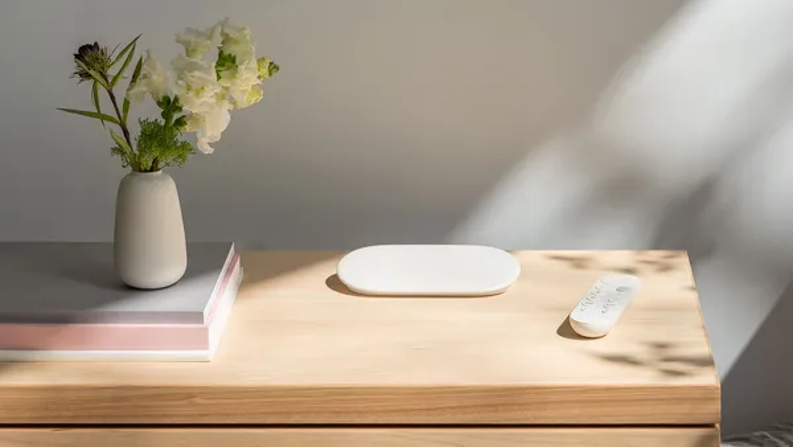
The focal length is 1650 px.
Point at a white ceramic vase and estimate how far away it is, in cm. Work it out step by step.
Position in the image: (150, 232)
Edge pixels: (146, 172), (152, 287)
Size in pixels = √((152 - 146)² + (287 - 172)²) = 115 px
Actual size ≈ 9.6 cm
Distance from the camera = focal length × actual size / size in pixels = 1650 × 9.6 / 115 = 137.7 cm
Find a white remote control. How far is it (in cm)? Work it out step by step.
Position in the image: (603, 304)
Edge pixels: (576, 332), (632, 275)
Size in pixels = √((632 - 576)² + (332 - 275)²) = 80 px
Actual size ≈ 6.7 cm
Distance from the camera = focal length × actual size / size in pixels = 1650 × 6.7 / 80 = 138.2 cm
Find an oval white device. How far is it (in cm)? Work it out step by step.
Position in the image: (428, 270)
Edge pixels: (336, 270), (520, 270)
Size in pixels = 520 - 336 = 184 px
Actual size ≈ 16.5 cm
Distance from the camera = focal length × actual size / size in pixels = 1650 × 16.5 / 184 = 148.0 cm
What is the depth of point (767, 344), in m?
1.666
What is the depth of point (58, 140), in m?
1.616
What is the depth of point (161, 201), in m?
1.383
